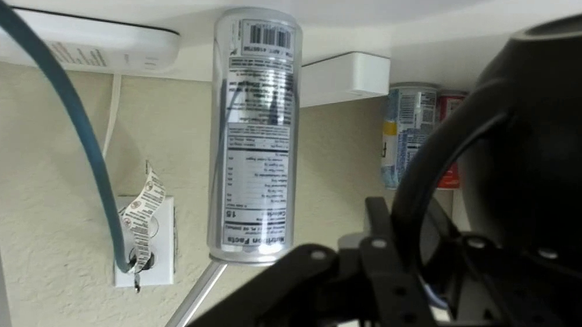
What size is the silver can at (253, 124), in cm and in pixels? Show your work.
Actual span ≈ 15.2 cm
Edges: (248, 263), (259, 8)
Span in the image = √((259 − 248)² + (263 − 8)²) = 255 px
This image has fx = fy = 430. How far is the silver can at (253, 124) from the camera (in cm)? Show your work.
Distance from the camera = focal length × actual span / span in the image = 430 × 15.2 / 255 = 25.6 cm
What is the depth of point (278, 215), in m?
0.26
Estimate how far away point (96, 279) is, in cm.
52.4
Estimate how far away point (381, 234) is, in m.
0.14
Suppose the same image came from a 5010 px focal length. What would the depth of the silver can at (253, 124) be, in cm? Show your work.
Distance from the camera = focal length × actual span / span in the image = 5010 × 15.2 / 255 = 298.6 cm
